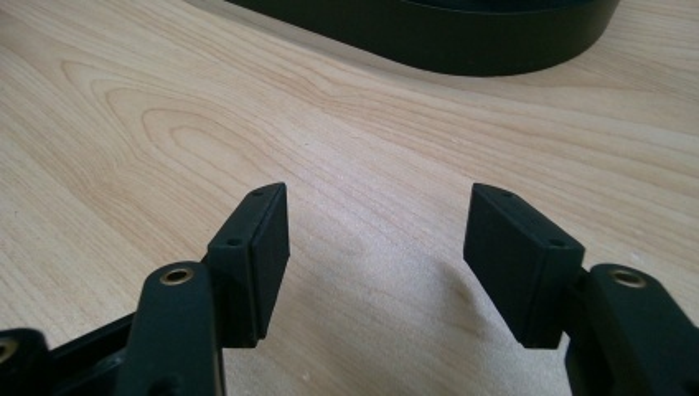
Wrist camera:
Question: What is the distance between the camera and pixel (587, 172)? (Unit: cm)
Answer: 13.2 cm

Question: Would you say pixel (642, 297) lies more than 10 cm from where the camera is? (Y/N)
Answer: N

Question: Which lies at a shorter distance from the camera: pixel (541, 84) or pixel (408, 297)?
Answer: pixel (408, 297)

